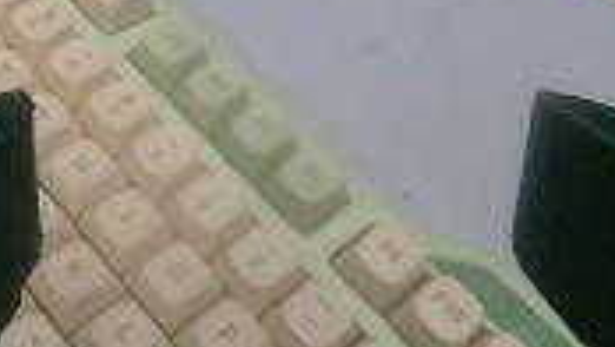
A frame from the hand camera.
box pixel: Not in frame.
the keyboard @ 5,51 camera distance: 0.206 meters.
